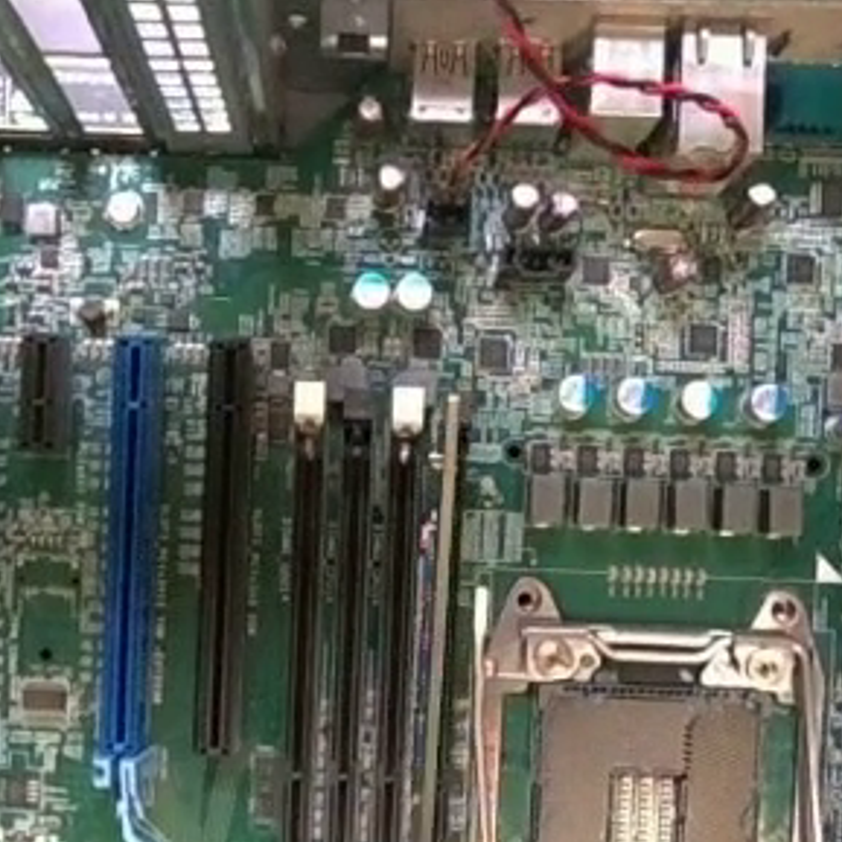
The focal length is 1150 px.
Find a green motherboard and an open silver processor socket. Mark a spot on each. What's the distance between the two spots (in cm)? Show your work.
Green motherboard: pixel (48, 587), depth: about 25.8 cm
Open silver processor socket: pixel (648, 817), depth: about 25.4 cm
Offset across the image: about 14.3 cm
Depth offset = 25.8 - 25.4 = 0.4 cm
Straight-line distance = sqrt(offset across the image^2 + depth offset^2) = sqrt(14.3^2 + 0.4^2) = 14.3 cm
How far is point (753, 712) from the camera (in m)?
0.25
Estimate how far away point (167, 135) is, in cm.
24.6
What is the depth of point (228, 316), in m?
0.26
